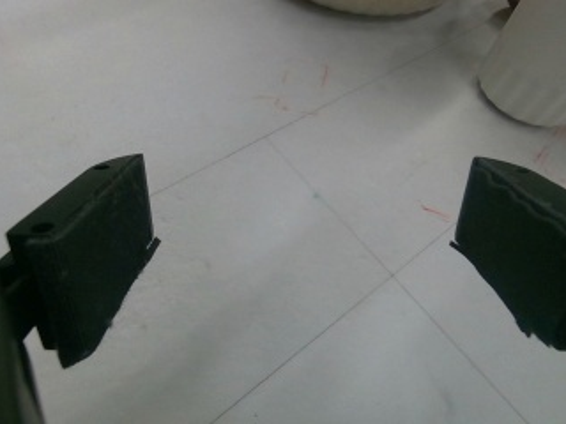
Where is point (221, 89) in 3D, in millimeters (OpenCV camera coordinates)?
(-34, -68, 212)

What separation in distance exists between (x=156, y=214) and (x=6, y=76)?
0.12 metres

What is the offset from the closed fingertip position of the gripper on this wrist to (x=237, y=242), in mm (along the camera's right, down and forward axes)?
(-23, 18, 57)

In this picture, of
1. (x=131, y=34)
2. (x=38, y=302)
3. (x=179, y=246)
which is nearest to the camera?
(x=38, y=302)

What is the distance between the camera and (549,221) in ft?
0.23

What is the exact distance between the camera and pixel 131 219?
0.09 meters

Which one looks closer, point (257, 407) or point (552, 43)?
point (257, 407)

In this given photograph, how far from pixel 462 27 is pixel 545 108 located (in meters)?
0.09

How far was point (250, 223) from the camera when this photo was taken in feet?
0.56

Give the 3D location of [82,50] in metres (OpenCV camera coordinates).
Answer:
(-0.115, -0.093, 0.217)

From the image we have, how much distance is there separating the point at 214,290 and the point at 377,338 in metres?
0.07

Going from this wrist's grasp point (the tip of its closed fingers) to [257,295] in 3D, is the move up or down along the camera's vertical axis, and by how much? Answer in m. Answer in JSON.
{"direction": "down", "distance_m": 0.038}

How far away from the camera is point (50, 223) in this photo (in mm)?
69

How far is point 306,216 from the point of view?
17.6 cm

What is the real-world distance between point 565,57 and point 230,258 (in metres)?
0.18

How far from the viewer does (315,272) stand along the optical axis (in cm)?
16.2

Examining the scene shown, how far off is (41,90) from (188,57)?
8.0 centimetres

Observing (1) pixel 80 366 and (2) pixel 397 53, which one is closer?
(1) pixel 80 366

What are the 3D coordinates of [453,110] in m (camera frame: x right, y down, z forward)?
(0.098, -0.059, 0.222)

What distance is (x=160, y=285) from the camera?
0.497 feet

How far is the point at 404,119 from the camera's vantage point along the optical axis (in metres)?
0.21

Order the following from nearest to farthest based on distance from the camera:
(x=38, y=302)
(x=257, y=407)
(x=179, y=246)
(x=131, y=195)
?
1. (x=38, y=302)
2. (x=131, y=195)
3. (x=257, y=407)
4. (x=179, y=246)

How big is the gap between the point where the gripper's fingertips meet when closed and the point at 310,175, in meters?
0.08

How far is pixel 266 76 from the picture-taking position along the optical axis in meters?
0.22

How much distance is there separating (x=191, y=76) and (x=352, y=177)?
10.7 cm

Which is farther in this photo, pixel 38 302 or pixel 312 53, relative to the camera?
pixel 312 53

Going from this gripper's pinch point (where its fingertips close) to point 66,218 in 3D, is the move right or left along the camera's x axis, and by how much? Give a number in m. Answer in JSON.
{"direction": "left", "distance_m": 0.044}
